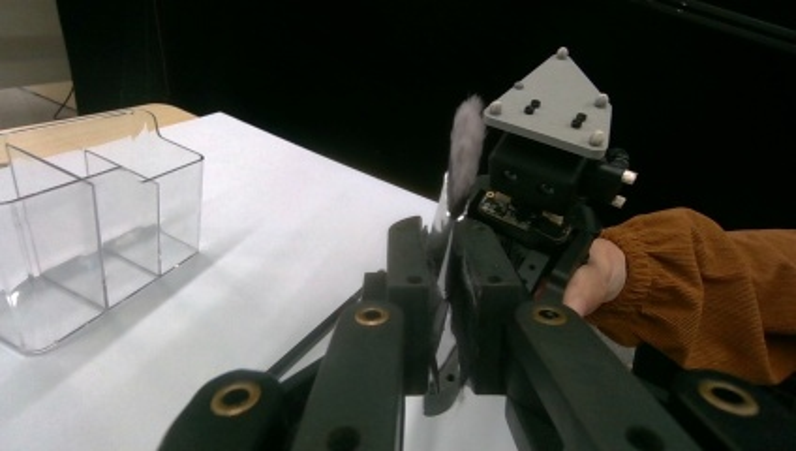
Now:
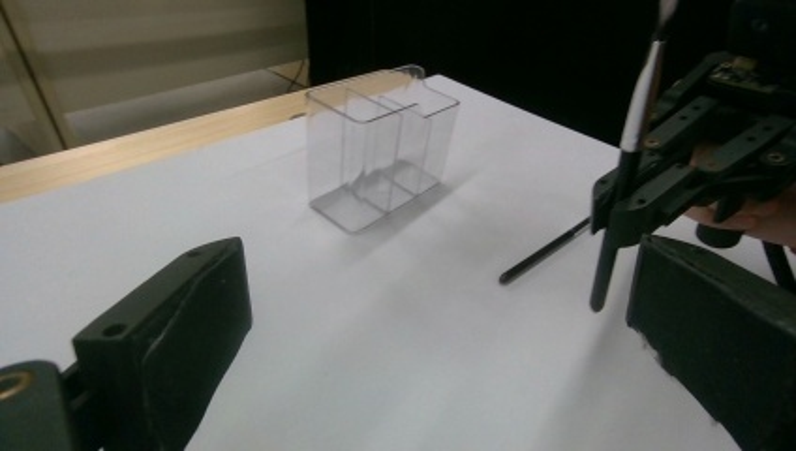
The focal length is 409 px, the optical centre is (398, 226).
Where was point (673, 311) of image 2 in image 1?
on the gripper
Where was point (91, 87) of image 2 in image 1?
out of view
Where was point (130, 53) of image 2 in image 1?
out of view
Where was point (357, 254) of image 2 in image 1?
[38, 387]
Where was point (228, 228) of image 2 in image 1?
out of view
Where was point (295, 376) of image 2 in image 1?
out of view
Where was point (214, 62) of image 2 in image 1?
out of view
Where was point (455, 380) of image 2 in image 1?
out of view
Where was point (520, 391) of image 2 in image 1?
out of view
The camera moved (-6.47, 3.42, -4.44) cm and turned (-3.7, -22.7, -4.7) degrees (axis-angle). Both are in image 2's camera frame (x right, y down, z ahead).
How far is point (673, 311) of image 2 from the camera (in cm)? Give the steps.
Same point in image 1: it moves with the camera, so can't triangulate
Depth: about 7.8 cm
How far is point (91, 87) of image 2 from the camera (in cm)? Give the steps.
Same point in image 1: out of view, so can't triangulate
Depth: about 120.5 cm
